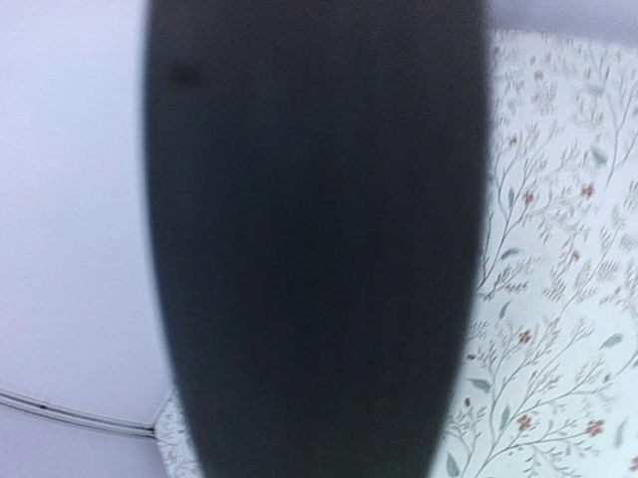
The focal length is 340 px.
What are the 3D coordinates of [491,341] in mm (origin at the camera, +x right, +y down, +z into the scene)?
(185, 113, 314)

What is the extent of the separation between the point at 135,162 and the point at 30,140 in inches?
7.25

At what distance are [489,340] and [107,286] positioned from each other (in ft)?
1.986

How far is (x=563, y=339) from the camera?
0.858 ft

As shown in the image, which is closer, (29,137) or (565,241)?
(565,241)

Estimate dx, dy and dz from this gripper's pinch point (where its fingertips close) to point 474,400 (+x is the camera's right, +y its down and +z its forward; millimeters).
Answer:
(164, 121, 205)

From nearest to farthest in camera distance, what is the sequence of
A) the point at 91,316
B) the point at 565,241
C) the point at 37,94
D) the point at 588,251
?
the point at 588,251 → the point at 565,241 → the point at 37,94 → the point at 91,316

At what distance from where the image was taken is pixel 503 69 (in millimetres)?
428

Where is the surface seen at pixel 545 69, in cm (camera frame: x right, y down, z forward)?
(33.6, -24.2, 37.8)

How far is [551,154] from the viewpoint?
1.112 feet

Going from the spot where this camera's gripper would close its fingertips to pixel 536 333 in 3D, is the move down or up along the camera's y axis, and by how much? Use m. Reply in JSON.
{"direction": "down", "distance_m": 0.048}

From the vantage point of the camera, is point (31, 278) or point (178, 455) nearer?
point (31, 278)

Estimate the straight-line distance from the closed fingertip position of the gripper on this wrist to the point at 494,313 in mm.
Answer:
301

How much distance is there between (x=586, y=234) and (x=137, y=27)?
0.656 meters

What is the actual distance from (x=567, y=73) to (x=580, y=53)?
0.159 ft

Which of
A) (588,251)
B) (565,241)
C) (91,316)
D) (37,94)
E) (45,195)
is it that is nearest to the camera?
(588,251)

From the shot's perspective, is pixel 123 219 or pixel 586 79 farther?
pixel 123 219

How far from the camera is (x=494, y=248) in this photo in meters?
0.353

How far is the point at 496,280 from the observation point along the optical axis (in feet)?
1.105

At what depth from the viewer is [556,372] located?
0.830 feet

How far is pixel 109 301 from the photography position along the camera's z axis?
0.545m

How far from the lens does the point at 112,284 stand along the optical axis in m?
0.539

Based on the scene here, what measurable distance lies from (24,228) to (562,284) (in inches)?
29.48

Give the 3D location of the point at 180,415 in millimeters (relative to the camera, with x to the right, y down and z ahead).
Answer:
(-293, 394, 627)

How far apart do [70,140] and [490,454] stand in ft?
2.244

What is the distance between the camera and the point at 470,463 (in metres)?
0.268

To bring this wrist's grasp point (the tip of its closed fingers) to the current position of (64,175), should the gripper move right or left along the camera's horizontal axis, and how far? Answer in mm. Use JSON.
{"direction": "left", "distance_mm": 399}
